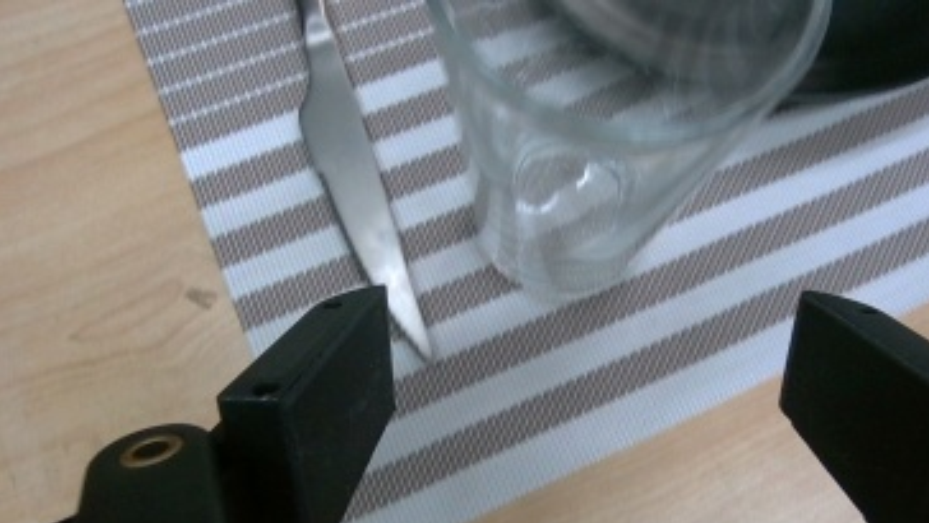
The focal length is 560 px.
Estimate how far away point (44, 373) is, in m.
0.17
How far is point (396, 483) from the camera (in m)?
0.17
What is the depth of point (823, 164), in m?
0.20
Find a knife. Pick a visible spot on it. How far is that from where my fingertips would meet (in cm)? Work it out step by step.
Where the fingertips would meet: at (585, 343), depth ≈ 11.4 cm
Knife: at (356, 179), depth ≈ 18.4 cm
Ahead = object depth - fingertip depth = 18.4 - 11.4 = 7.0 cm
Right of the fingertips ≈ -7.0 cm
Down from the fingertips ≈ -5.0 cm
Straight-line distance = √(ahead² + right² + down²) = √(7.0² + (-7.0)² + (-5.0)²) = 11.1 cm
